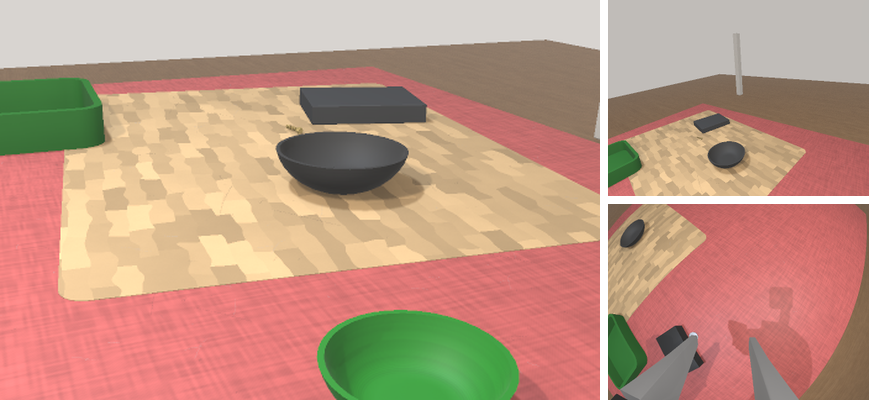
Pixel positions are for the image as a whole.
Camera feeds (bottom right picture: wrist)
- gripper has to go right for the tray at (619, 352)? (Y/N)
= N
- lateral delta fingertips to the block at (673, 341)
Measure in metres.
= 0.096 to the left
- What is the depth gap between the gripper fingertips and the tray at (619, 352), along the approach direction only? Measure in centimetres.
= 8.7
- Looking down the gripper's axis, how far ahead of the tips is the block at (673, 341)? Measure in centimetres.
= 7.7
